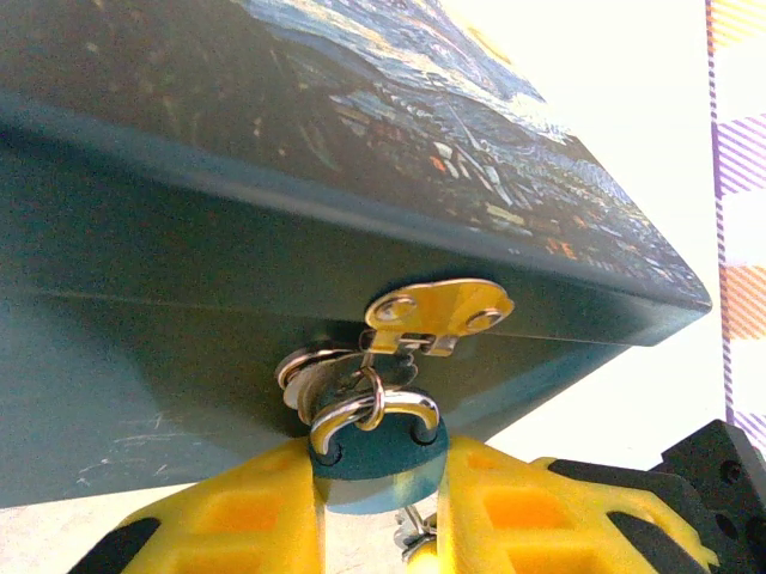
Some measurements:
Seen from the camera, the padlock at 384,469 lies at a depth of eight centimetres.
